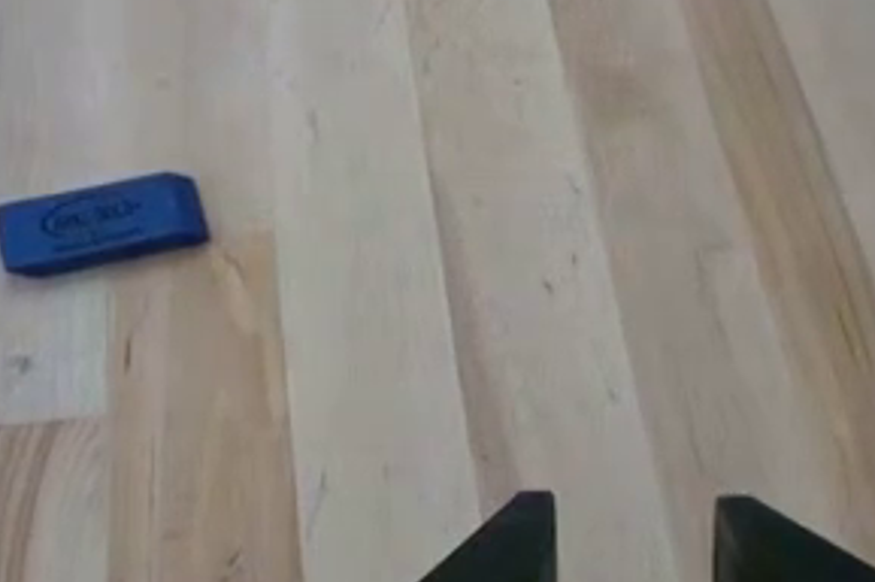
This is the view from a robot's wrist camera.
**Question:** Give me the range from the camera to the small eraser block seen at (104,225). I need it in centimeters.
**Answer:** That's 24.8 cm.

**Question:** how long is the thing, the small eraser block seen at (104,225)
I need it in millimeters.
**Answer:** Maybe 48 mm.

